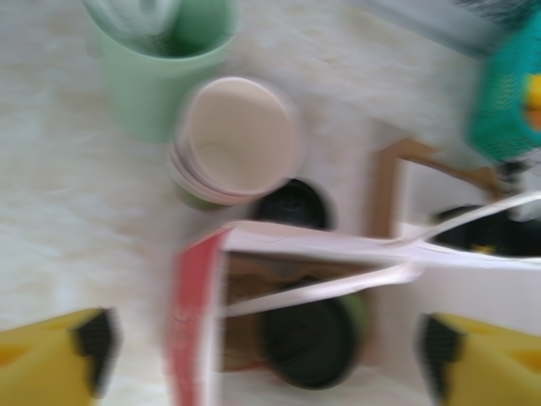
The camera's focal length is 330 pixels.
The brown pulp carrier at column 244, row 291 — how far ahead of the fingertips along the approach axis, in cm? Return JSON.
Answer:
{"result_cm": 20.7}
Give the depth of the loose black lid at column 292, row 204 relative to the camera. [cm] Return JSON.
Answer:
{"result_cm": 38.8}
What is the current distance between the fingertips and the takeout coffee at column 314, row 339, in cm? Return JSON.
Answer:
{"result_cm": 19.1}
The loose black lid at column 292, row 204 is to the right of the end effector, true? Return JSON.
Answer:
{"result": true}
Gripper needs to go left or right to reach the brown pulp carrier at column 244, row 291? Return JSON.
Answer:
{"result": "left"}
